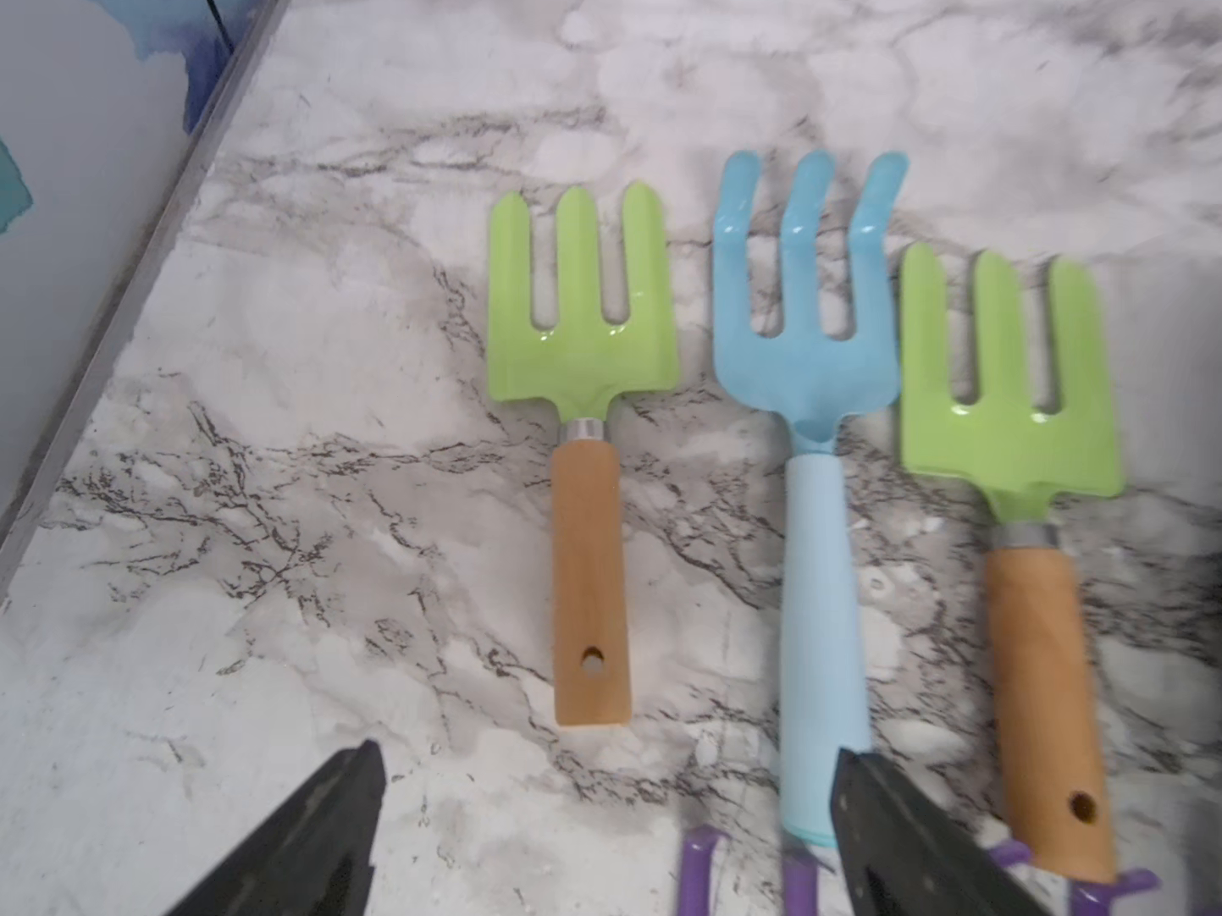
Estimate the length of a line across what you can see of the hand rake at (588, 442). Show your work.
True span: about 18.3 cm
Edge pixels: (568, 191), (611, 723)
Span in pixels = sqrt((611 - 568)^2 + (723 - 191)^2) = 534 px
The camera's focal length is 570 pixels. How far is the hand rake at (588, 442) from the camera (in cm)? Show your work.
Distance from the camera = focal length * true span / span in pixels = 570 * 18.3 / 534 = 19.5 cm
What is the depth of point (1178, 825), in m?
0.162
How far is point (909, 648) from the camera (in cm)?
17.9
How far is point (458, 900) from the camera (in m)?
0.166
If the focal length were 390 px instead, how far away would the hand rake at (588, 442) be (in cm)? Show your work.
Distance from the camera = focal length * true span / span in pixels = 390 * 18.3 / 534 = 13.4 cm
